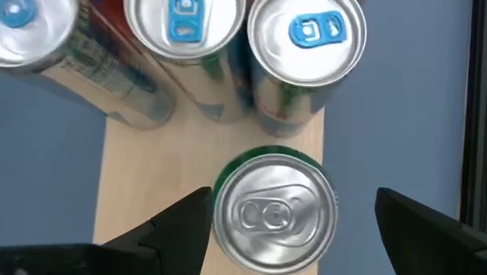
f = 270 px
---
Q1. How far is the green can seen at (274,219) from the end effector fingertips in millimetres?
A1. 20

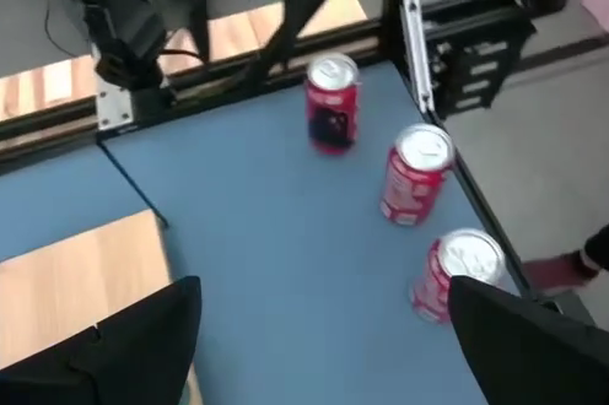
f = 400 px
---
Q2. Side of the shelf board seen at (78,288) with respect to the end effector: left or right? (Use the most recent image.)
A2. left

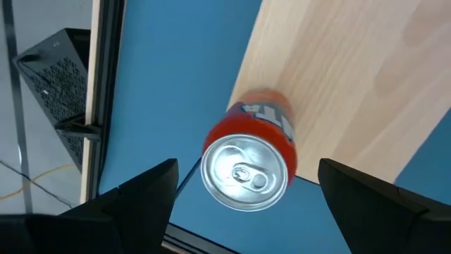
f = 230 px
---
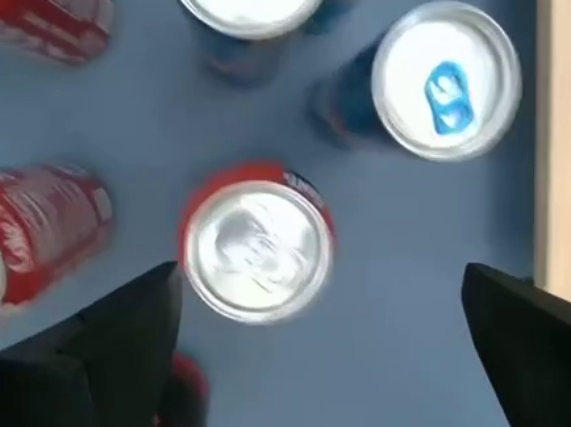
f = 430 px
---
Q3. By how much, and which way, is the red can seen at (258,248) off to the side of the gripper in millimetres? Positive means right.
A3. -22

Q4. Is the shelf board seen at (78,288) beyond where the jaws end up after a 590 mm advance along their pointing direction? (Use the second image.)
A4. no

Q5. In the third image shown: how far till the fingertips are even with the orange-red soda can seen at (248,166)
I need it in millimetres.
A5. 32

